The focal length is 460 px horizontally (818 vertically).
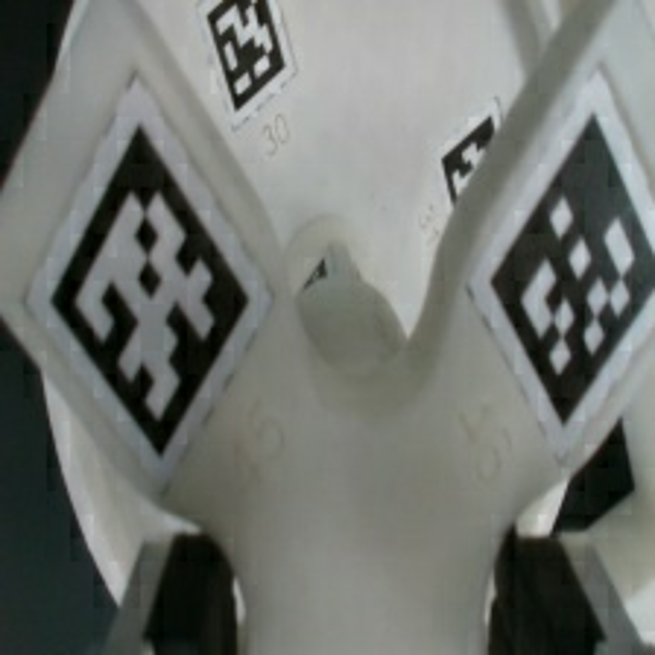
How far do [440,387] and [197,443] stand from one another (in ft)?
0.117

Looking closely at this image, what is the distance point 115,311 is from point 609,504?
0.693ft

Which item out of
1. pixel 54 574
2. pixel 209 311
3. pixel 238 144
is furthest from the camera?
pixel 54 574

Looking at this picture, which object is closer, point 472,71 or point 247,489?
point 247,489

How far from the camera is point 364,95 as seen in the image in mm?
157

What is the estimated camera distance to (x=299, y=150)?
15.9 centimetres

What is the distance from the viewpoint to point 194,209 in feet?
0.201

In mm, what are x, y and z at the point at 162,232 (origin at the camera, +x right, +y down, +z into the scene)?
(-23, -7, 61)

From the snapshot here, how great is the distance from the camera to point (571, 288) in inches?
2.53

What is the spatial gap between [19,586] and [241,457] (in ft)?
0.581

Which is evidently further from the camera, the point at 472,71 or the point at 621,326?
the point at 472,71

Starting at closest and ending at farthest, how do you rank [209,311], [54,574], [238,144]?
[209,311] < [238,144] < [54,574]

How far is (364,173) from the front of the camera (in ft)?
0.530

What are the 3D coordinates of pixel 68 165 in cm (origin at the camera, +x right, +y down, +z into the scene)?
(-3.3, -1.1, 5.9)

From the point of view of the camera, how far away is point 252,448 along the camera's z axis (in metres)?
0.068

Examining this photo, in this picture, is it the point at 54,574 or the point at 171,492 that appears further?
the point at 54,574

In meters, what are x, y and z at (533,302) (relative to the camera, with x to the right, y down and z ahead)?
(0.028, -0.002, 0.064)

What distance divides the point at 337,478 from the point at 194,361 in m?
0.023

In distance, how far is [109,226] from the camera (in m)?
0.061

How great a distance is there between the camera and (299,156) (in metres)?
0.159

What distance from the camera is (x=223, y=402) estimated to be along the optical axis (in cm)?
6.6
